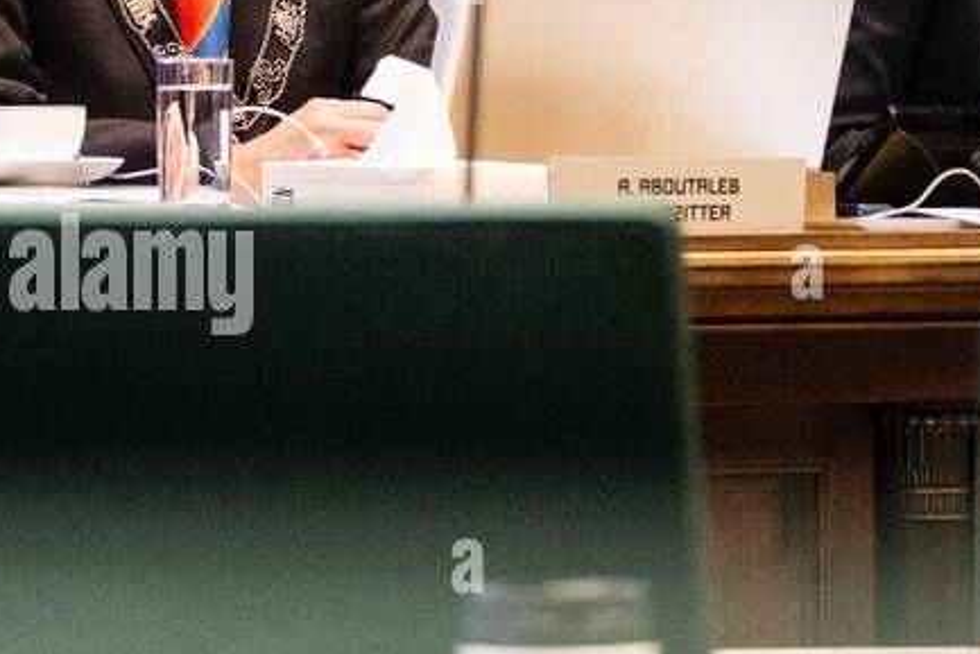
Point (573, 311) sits 2.23 m from the camera.
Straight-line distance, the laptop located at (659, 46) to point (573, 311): 1.09 m.
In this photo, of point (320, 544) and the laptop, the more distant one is the laptop.
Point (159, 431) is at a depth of 2.23 m.
